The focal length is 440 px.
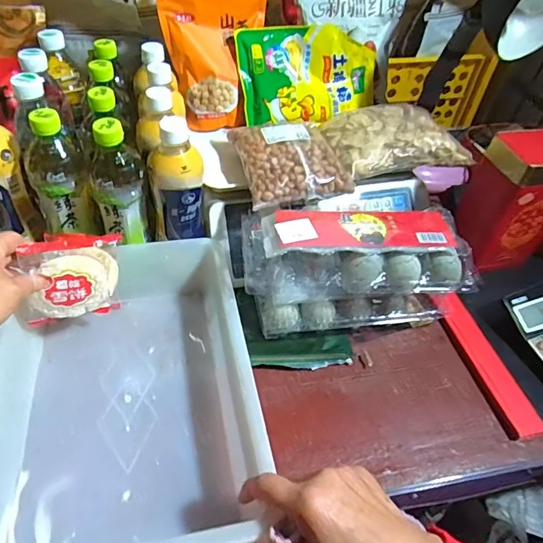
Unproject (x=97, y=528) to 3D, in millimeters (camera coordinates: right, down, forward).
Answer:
(-151, 220, 389)

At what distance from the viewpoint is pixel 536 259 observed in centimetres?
68.5

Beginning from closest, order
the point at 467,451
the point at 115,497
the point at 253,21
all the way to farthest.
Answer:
the point at 115,497 < the point at 467,451 < the point at 253,21

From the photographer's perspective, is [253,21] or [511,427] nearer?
[511,427]

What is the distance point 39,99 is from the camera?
0.496 metres

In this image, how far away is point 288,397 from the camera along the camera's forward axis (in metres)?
0.502

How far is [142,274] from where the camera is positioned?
0.557m

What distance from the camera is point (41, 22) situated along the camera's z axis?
1.919 feet

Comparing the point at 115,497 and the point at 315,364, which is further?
the point at 315,364

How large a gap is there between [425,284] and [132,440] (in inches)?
13.61

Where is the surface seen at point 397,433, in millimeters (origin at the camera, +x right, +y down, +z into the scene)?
(133, 172, 495)

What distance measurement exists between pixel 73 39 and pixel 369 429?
0.725 meters

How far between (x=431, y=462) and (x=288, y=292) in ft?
0.744

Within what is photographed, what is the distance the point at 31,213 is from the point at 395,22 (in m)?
0.599

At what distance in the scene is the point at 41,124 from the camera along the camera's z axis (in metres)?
0.452

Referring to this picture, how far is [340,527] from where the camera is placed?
1.018 feet

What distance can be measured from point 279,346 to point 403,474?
7.18 inches

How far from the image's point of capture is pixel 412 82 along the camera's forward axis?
0.899m

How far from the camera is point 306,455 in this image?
0.466 metres

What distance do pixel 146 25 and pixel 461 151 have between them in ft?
1.814

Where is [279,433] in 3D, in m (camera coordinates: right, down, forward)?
(0.007, 0.169, 0.477)

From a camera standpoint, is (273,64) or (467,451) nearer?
(467,451)

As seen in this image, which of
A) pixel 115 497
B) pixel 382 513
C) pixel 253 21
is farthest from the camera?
pixel 253 21
